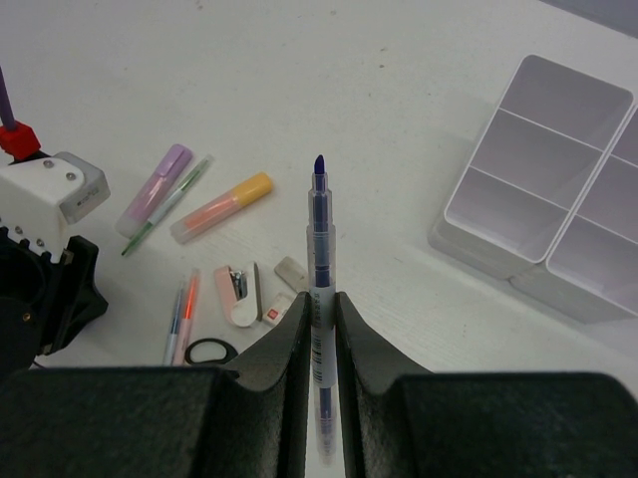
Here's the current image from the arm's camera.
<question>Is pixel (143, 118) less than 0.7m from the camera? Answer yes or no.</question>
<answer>Yes</answer>
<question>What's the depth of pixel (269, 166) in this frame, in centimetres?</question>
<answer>I'd estimate 44.7cm.</answer>
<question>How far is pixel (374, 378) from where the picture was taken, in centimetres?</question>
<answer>Depth: 7.1cm.</answer>
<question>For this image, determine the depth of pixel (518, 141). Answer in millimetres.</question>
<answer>Estimated at 350mm.</answer>
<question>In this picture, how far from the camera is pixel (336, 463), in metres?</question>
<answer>It's roughly 0.352m from the lens.</answer>
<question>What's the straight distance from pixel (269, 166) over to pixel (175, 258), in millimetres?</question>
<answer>Estimated: 144mm.</answer>
